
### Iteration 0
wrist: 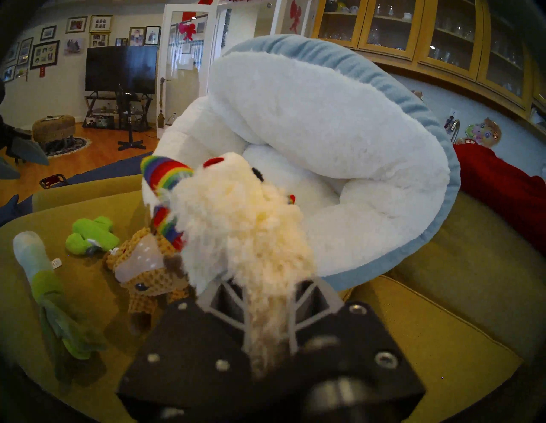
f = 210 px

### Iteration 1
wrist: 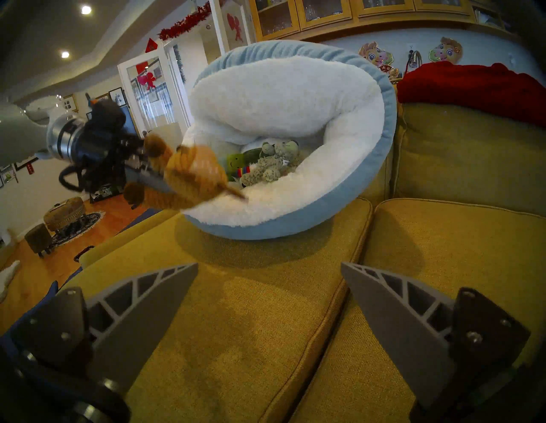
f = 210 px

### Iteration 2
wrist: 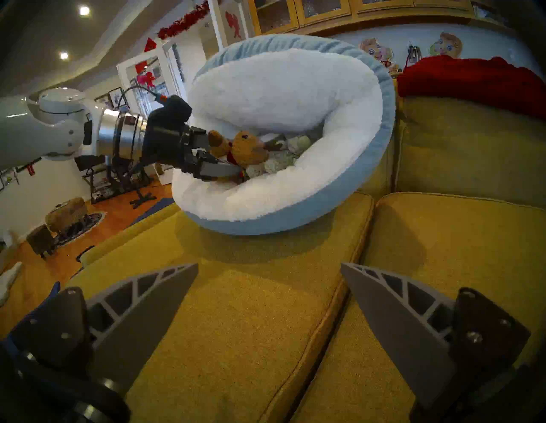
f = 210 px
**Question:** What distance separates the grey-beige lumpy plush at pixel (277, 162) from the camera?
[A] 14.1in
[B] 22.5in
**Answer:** A

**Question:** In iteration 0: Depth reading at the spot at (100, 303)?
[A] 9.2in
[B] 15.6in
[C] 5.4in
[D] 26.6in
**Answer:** A

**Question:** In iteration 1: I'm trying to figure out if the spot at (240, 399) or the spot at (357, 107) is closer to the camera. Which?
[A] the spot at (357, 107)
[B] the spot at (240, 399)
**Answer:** B

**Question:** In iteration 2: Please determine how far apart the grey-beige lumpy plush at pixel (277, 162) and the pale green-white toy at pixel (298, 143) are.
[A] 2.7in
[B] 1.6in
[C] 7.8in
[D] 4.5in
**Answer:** A

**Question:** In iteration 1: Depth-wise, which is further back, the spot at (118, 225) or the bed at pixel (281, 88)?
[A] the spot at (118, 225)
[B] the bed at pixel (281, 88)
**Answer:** A

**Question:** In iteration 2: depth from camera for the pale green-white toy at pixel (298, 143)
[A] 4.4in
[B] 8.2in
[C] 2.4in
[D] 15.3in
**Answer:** D

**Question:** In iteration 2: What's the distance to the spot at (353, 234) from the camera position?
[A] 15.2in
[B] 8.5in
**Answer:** A

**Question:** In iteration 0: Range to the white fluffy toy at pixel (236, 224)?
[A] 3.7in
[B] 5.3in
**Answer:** A

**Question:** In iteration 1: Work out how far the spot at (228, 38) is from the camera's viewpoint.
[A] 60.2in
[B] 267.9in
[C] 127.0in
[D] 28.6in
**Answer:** A

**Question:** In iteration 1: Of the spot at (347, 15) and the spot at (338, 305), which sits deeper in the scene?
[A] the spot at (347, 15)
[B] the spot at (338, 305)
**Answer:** A

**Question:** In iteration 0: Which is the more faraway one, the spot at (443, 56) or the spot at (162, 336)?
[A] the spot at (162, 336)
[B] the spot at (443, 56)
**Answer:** B

